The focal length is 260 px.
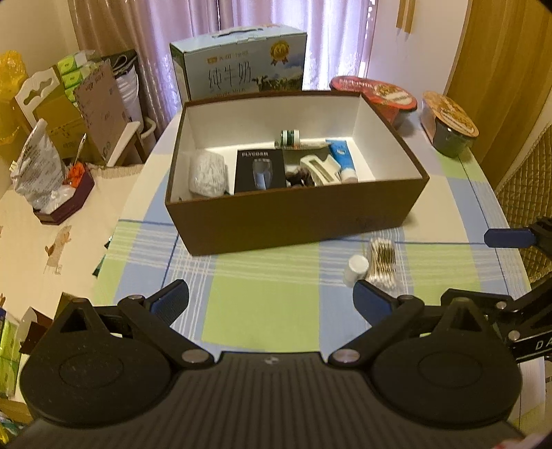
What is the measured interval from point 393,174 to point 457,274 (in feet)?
0.67

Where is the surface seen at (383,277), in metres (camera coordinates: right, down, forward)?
(0.152, 0.078, 0.319)

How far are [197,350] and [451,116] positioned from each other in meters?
0.66

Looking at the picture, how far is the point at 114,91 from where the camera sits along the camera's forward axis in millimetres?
1004

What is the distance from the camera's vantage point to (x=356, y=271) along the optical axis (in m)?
0.30

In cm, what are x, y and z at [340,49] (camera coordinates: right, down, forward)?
(37.7, -92.2, 113.9)

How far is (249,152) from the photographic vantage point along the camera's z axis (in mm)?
425

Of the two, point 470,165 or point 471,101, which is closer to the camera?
point 470,165

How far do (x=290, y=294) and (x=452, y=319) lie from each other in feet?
0.89

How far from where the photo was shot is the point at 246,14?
1037 mm

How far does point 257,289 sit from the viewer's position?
33.6cm

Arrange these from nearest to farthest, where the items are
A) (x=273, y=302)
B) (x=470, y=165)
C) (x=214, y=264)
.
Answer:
(x=273, y=302) < (x=214, y=264) < (x=470, y=165)

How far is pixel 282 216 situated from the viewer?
31.4 cm

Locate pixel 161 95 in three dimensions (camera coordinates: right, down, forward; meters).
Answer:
(-0.686, -0.781, 1.381)

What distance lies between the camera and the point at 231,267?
355 mm

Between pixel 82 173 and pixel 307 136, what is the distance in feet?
2.77

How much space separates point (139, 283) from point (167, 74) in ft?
4.66

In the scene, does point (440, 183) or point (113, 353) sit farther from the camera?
point (440, 183)

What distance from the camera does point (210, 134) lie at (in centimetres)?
47.3

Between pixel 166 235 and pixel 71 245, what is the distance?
58.6cm

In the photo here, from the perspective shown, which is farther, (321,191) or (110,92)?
(110,92)

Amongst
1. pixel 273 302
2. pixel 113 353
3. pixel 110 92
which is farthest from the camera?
pixel 110 92

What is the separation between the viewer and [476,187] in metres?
0.45
